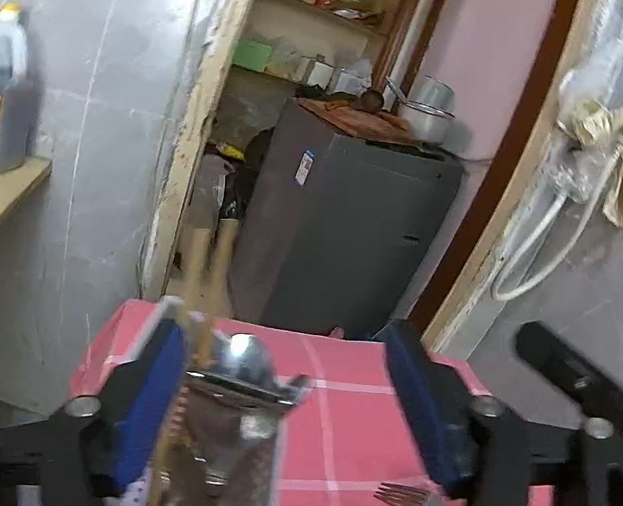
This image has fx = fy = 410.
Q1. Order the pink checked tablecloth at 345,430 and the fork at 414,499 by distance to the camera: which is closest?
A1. fork

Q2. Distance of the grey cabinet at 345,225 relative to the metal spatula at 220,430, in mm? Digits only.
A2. 1034

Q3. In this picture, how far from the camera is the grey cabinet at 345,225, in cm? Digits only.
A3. 119.3

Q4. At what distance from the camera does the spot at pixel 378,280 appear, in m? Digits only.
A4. 1.348

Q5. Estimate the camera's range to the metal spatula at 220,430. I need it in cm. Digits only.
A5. 18.2

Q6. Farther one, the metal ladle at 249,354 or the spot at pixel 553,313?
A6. spot at pixel 553,313

